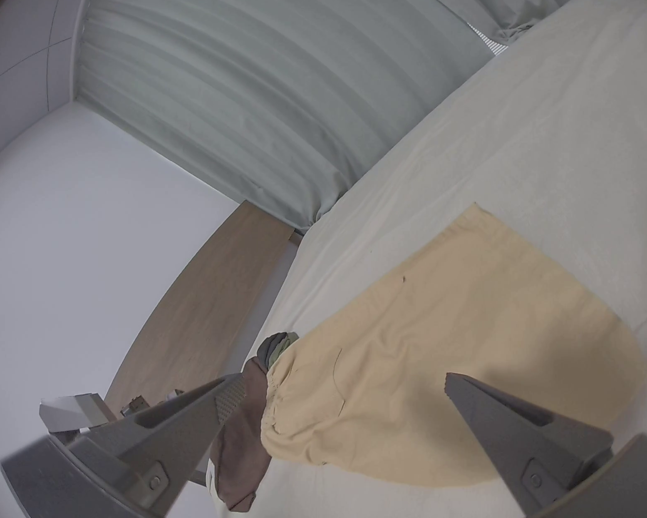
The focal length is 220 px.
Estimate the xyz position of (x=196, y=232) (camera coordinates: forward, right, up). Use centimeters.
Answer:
(117.3, -74.7, 15.5)

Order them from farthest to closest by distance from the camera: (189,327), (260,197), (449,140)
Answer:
(260,197) → (189,327) → (449,140)

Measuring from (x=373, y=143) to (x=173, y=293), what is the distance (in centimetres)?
119.3

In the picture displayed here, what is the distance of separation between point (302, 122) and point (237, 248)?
0.757 m

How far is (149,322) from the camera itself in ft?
2.611

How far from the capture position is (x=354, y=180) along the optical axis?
113.5 centimetres

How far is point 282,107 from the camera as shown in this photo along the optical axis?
3.108ft

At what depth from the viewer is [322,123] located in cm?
96.9

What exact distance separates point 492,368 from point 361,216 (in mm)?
595

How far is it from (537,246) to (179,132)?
5.512 feet

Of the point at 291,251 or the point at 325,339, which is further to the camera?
the point at 291,251

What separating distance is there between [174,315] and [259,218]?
76.7cm

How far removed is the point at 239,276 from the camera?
3.671 ft

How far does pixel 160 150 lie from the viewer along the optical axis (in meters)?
1.208

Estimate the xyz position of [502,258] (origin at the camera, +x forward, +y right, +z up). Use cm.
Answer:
(17.2, 17.7, 0.2)

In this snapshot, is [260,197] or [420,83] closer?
[420,83]

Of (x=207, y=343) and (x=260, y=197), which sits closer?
(x=207, y=343)

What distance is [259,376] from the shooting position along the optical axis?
0.499 m

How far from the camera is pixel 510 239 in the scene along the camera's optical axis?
173mm

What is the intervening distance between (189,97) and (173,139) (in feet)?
1.048

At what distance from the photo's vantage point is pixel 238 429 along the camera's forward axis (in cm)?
40.3

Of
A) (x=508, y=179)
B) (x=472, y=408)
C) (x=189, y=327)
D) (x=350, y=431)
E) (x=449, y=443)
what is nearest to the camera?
(x=472, y=408)

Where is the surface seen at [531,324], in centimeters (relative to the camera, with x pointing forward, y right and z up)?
(11.8, 16.1, -5.0)
